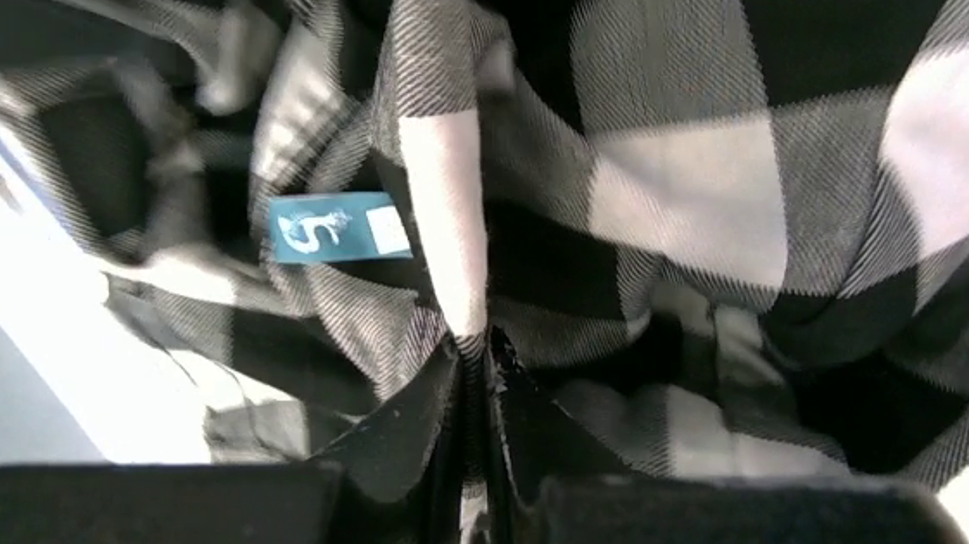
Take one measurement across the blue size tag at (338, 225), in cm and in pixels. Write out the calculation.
Physical span ≈ 1.6 cm
Endpoints: (338, 194), (340, 261)
Span in pixels = √((340 - 338)² + (261 - 194)²) = 67 px
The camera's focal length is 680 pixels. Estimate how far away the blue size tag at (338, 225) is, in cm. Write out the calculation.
Distance = focal length × physical span / span in pixels = 680 × 1.6 / 67 = 16.2 cm
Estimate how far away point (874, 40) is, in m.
0.125
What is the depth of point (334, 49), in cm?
15.5
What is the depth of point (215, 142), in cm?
17.9
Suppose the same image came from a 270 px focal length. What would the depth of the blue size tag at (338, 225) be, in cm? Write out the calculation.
Distance = focal length × physical span / span in pixels = 270 × 1.6 / 67 = 6.4 cm
